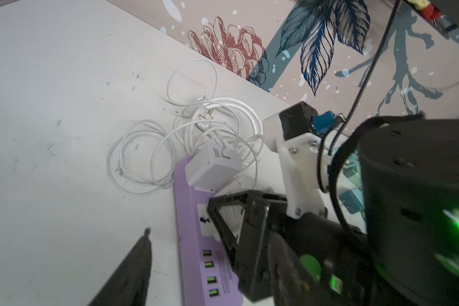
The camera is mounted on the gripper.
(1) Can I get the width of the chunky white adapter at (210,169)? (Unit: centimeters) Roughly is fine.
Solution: Approx. 7 cm.
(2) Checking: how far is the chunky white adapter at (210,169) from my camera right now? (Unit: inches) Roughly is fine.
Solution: Approx. 10 in.
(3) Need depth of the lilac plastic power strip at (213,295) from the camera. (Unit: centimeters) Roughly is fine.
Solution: Approx. 20 cm.
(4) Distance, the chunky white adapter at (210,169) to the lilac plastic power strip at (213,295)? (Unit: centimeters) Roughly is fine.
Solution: Approx. 11 cm.
